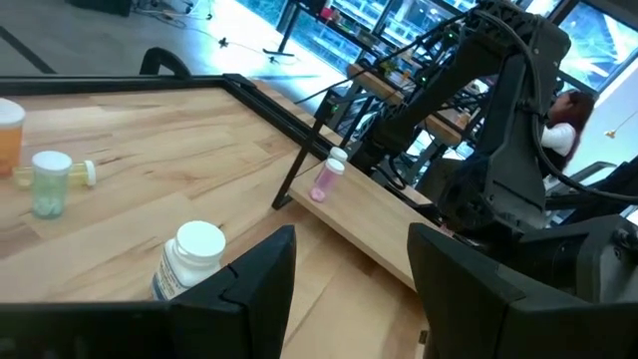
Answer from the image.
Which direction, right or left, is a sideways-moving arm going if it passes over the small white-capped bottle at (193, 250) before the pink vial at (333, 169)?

Right.

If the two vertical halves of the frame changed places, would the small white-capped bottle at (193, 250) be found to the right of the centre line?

Yes.

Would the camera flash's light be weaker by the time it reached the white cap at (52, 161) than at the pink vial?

No.

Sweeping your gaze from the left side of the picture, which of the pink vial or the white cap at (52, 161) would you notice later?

The pink vial.

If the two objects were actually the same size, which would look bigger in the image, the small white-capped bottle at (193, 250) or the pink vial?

The small white-capped bottle.

